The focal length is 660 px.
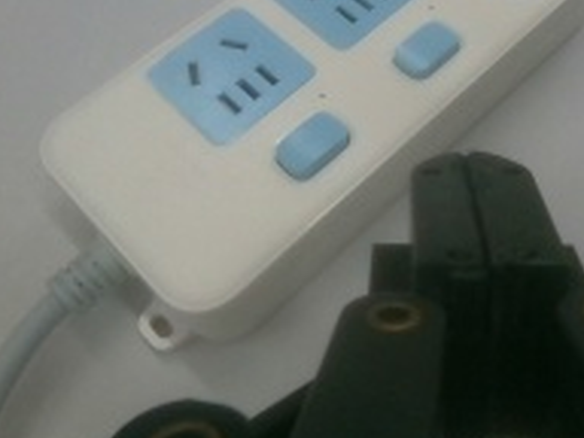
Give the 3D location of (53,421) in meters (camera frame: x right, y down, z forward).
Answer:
(-0.057, 0.049, 0.179)

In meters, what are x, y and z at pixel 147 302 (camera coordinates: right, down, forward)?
(-0.037, 0.022, 0.188)

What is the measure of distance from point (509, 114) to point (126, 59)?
0.126 meters

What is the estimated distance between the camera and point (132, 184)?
0.170 metres

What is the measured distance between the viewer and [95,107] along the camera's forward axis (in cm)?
18.1

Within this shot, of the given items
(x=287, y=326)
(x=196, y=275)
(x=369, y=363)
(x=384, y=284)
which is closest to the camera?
(x=369, y=363)

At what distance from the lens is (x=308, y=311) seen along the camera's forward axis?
181 mm

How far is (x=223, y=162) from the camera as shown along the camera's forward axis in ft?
0.556

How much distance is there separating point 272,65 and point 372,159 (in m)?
0.040

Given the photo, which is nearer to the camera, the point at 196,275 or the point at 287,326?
the point at 196,275

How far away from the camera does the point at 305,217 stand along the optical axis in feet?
0.527

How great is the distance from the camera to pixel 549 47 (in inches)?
7.69

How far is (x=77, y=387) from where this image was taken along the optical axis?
182mm

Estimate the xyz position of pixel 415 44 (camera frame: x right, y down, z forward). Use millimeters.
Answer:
(33, -48, 174)

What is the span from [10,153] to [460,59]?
138 mm

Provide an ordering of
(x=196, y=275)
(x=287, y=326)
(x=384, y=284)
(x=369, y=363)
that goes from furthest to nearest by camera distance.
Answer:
(x=287, y=326)
(x=196, y=275)
(x=384, y=284)
(x=369, y=363)

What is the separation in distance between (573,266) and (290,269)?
9.4cm

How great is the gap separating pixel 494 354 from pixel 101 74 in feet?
0.586

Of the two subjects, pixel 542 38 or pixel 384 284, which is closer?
pixel 384 284

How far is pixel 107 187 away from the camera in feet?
0.560

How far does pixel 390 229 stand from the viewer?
18.7cm

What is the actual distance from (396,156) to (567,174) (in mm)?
58
